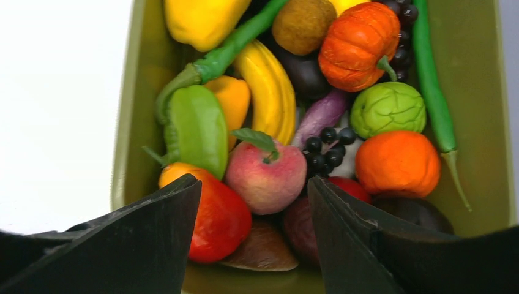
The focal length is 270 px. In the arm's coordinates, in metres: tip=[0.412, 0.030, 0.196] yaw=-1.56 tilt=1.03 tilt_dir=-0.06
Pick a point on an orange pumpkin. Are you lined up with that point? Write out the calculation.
Orange pumpkin: pixel (359, 46)
Spot straight below the gripper: (244, 180)
Gap right in the picture ≈ 0.092 m
Gap up in the picture ≈ 0.111 m
Picture right, in the arm's axes = (cos(yaw), sin(yaw)) = (cos(-1.56), sin(-1.56)) = (0.011, -1.000)
Picture up, in the arm's axes = (-sin(yaw), cos(yaw)) = (1.000, 0.011)
Move = gap right × picture right + gap up × picture up = 0.092 × (0.011, -1.000) + 0.111 × (1.000, 0.011) = (0.112, -0.091) m
New position = tip + move = (0.412, 0.030) + (0.112, -0.091) = (0.524, -0.061) m
Length of the move = √(0.112² + (-0.091)²) = 0.144 m
Lined up (within 0.02 m)? 0.144 ≥ 0.02, so no
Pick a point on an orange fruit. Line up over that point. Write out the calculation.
Orange fruit: pixel (397, 158)
Spot straight below the gripper: (244, 180)
Gap right in the picture ≈ 0.130 m
Gap up in the picture ≈ 0.020 m
Picture right, in the arm's axes = (cos(yaw), sin(yaw)) = (cos(-1.56), sin(-1.56)) = (0.011, -1.000)
Picture up, in the arm's axes = (-sin(yaw), cos(yaw)) = (1.000, 0.011)
Move = gap right × picture right + gap up × picture up = 0.130 × (0.011, -1.000) + 0.020 × (1.000, 0.011) = (0.021, -0.130) m
New position = tip + move = (0.412, 0.030) + (0.021, -0.130) = (0.433, -0.100) m
Length of the move = √(0.021² + (-0.130)²) = 0.132 m
Lined up before moving (within 0.02 m)? 0.132 ≥ 0.02, so no
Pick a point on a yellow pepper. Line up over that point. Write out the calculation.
Yellow pepper: pixel (201, 19)
Spot straight below the gripper: (244, 180)
Gap right in the picture ≈ -0.038 m
Gap up in the picture ≈ 0.122 m
Picture right, in the arm's axes = (cos(yaw), sin(yaw)) = (cos(-1.56), sin(-1.56)) = (0.011, -1.000)
Picture up, in the arm's axes = (-sin(yaw), cos(yaw)) = (1.000, 0.011)
Move = gap right × picture right + gap up × picture up = -0.038 × (0.011, -1.000) + 0.122 × (1.000, 0.011) = (0.122, 0.039) m
New position = tip + move = (0.412, 0.030) + (0.122, 0.039) = (0.534, 0.069) m
Length of the move = √(0.122² + 0.039²) = 0.128 m
Lined up before moving (within 0.02 m)? 0.128 ≥ 0.02, so no
